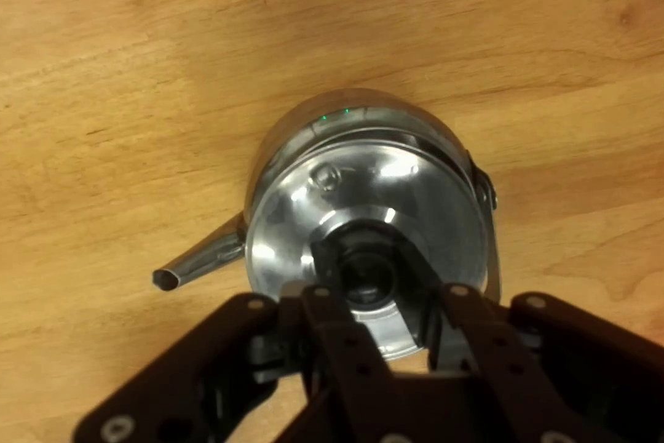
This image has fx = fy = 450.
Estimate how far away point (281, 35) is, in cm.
23.7
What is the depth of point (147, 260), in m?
0.288
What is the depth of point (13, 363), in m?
0.319
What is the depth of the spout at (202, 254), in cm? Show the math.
Physical size ~ 1.3 cm
Edge pixels: (195, 245), (213, 270)
Size in pixels = sqrt((213 - 195)**2 + (270 - 245)**2) = 31 px
Distance from the camera = focal length * physical size / size in pixels = 450 * 1.3 / 31 = 18.9 cm
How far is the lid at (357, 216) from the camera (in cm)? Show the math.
Physical size ~ 8.4 cm
Edge pixels: (251, 222), (479, 211)
Size in pixels = sqrt((479 - 251)**2 + (222 - 211)**2) = 228 px
Distance from the camera = focal length * physical size / size in pixels = 450 * 8.4 / 228 = 16.6 cm
